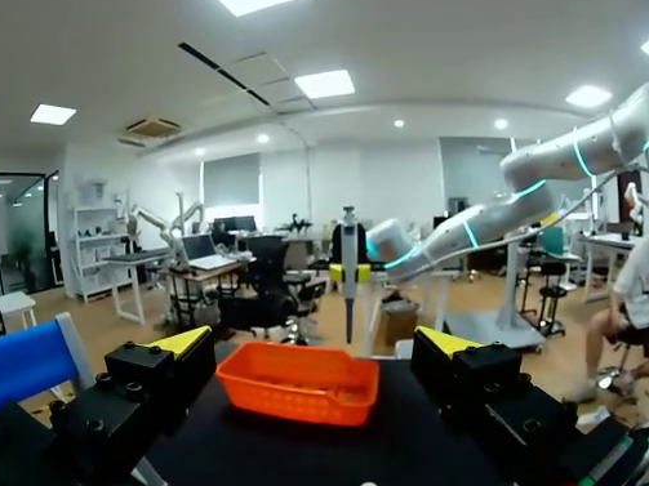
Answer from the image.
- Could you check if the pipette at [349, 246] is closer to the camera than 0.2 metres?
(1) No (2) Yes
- (1) No
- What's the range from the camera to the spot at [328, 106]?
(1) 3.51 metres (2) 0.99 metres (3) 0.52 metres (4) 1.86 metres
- (1) 3.51 metres
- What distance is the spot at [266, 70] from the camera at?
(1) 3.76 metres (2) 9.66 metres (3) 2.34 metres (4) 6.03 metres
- (3) 2.34 metres
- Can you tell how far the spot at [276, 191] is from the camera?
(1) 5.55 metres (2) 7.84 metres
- (1) 5.55 metres
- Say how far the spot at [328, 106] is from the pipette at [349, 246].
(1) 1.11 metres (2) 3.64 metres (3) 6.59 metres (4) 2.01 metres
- (2) 3.64 metres
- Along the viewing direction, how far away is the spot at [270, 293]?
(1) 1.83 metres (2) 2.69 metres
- (1) 1.83 metres
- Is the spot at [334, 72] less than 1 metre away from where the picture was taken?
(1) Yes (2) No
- (2) No
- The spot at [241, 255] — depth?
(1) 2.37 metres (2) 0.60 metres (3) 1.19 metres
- (1) 2.37 metres
